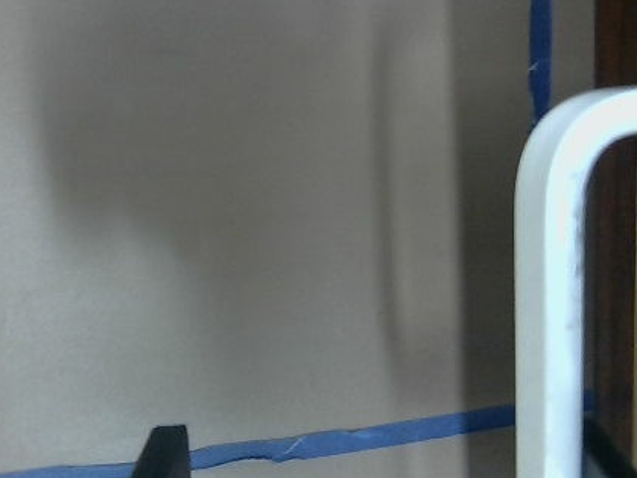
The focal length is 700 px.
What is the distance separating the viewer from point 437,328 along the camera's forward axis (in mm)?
294

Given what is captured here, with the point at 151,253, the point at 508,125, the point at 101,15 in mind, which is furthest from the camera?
the point at 508,125

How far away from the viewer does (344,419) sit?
0.292 meters

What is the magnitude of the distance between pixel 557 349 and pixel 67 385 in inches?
7.34

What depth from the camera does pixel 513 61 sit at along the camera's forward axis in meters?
0.279

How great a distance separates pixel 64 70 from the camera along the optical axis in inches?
9.46

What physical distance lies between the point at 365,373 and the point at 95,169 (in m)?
0.133

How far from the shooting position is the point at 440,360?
0.974ft

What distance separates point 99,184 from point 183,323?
60 mm

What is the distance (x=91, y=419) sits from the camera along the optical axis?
0.267 meters

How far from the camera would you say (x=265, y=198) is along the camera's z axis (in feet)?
0.873

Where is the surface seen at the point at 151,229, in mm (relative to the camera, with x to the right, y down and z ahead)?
(-61, -4, 258)

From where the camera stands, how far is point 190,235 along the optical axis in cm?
26.2

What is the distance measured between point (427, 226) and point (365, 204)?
0.028 m

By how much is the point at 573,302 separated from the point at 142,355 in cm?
17.3

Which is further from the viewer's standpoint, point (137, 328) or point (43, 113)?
point (137, 328)

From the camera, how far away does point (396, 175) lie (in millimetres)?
277

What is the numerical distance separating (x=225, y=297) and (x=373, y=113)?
9.0cm

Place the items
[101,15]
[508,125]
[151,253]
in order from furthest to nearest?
[508,125], [151,253], [101,15]

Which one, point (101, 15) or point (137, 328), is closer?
point (101, 15)

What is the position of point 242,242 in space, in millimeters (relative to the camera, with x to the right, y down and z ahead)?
(-29, 1, 267)

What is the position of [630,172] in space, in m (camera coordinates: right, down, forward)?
(0.079, -0.017, 0.179)

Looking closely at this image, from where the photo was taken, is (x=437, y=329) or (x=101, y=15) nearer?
(x=101, y=15)
